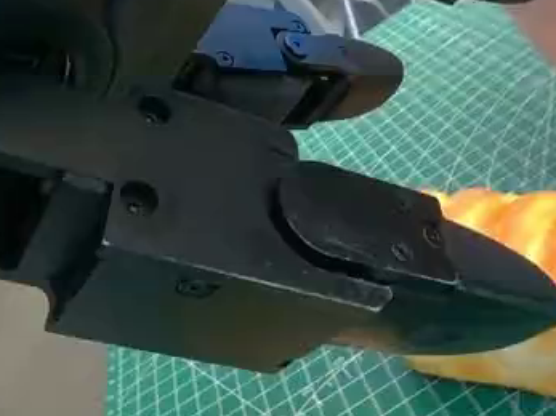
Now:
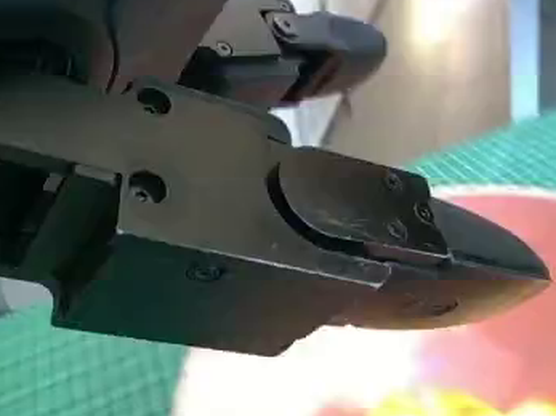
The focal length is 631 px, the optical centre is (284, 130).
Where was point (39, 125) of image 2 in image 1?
on the gripper
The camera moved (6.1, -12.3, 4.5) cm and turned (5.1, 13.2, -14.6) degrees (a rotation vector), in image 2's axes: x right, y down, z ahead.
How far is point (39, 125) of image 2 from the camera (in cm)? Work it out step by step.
In image 1: it moves with the camera, so can't triangulate
Estimated depth ≈ 6.2 cm
